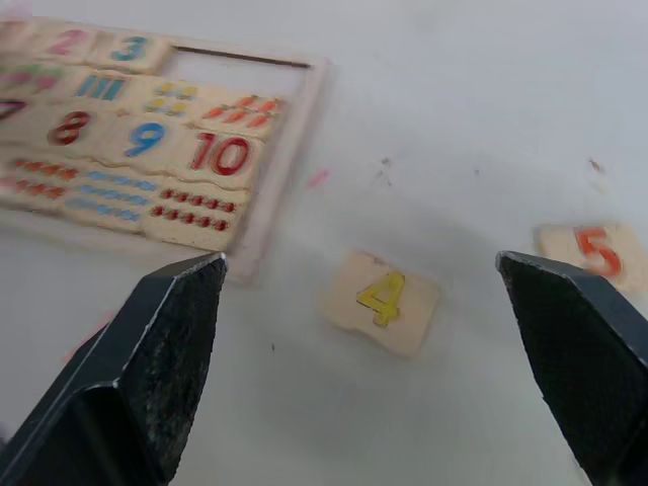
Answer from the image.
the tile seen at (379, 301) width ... 36mm
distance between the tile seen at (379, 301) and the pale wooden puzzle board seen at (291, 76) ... 127mm
